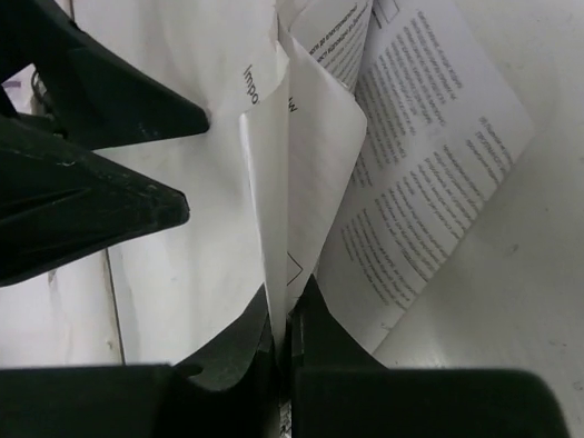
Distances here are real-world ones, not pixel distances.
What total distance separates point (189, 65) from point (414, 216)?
18.0 centimetres

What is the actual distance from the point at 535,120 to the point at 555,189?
0.075ft

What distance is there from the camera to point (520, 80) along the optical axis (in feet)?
0.454

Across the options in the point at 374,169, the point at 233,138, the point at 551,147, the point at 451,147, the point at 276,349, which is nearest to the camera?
the point at 276,349

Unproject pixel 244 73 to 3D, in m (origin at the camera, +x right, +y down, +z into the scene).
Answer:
(-0.025, -0.077, 0.235)

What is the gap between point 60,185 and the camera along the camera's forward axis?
16.0 centimetres

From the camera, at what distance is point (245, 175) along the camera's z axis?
9.07 inches

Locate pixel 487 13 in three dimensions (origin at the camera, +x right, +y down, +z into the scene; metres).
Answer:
(0.066, -0.070, 0.147)

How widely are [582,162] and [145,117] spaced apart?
210mm

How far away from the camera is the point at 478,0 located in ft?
0.489

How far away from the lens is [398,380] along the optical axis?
1.28 inches

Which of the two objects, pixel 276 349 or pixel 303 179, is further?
pixel 303 179

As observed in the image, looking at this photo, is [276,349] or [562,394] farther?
[562,394]

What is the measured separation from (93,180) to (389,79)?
118 mm

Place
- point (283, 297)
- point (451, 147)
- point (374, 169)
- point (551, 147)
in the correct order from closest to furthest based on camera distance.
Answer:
1. point (283, 297)
2. point (551, 147)
3. point (451, 147)
4. point (374, 169)

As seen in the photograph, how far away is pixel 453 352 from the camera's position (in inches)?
5.87

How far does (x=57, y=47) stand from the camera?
0.732 feet

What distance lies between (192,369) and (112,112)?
0.681 feet

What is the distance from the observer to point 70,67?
22.9cm

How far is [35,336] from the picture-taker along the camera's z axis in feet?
1.478

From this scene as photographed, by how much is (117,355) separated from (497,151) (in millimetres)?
292

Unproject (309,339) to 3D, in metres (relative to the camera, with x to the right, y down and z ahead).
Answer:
(0.004, 0.025, 0.090)

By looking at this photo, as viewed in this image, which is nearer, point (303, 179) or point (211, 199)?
point (303, 179)
